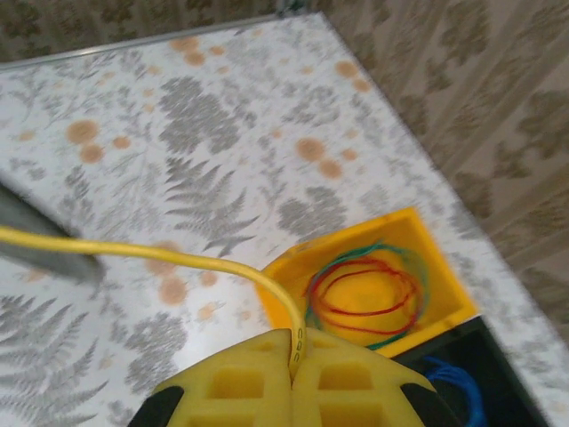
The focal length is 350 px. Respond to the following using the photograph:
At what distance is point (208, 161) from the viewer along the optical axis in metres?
0.456

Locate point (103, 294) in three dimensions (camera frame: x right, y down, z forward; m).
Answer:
(-0.195, 0.086, 0.365)

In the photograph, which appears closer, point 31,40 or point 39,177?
point 39,177

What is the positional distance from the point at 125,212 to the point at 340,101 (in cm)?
34.3

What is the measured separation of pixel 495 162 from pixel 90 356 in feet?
1.586

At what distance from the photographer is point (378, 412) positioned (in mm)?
59

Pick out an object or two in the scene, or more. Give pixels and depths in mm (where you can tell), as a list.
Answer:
- cable (169, 253)
- yellow bin (418, 233): 351 mm

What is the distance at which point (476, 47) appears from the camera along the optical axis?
376 mm

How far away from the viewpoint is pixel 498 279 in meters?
0.421

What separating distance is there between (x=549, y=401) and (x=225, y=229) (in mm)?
396

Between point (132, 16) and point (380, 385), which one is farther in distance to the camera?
point (132, 16)

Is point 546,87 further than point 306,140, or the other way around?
point 306,140

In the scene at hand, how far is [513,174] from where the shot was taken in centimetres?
38.4

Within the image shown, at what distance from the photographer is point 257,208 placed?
1.415 feet

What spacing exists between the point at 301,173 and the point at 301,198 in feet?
0.130

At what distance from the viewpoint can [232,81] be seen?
52.7cm

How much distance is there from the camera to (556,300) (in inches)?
15.13

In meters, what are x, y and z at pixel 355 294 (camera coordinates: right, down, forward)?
(0.076, 0.091, 0.390)
